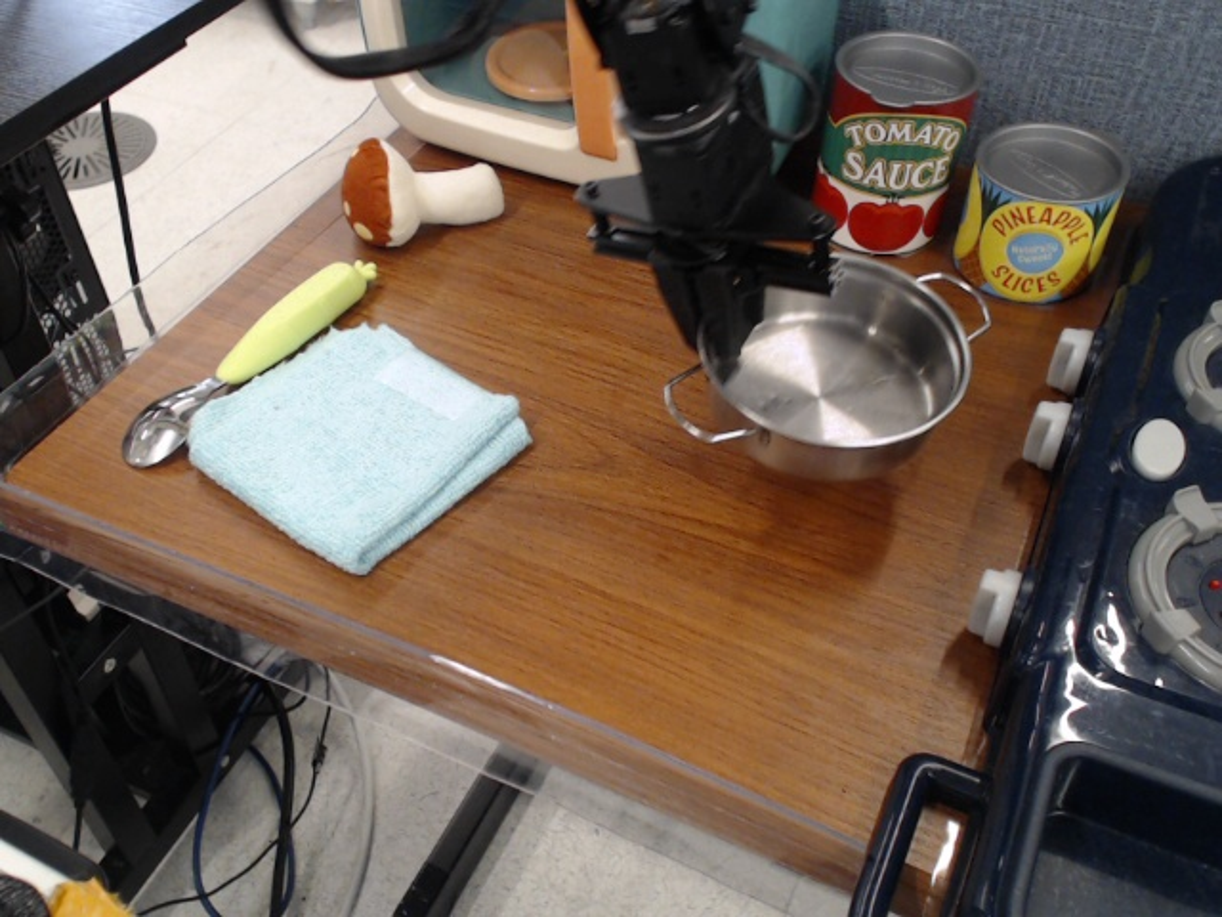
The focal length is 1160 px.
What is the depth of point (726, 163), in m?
0.393
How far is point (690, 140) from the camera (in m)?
0.370
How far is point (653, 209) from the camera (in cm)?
41.1
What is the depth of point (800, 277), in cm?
41.1
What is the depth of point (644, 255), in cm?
44.3
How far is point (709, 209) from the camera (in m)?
0.397
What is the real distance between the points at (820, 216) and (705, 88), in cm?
6.1
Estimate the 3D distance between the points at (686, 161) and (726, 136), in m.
0.017
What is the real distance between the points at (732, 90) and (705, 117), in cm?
1.5
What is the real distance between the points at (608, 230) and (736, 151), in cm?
6.9
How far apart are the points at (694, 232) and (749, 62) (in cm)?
5.9
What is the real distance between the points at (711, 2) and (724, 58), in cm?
2.6
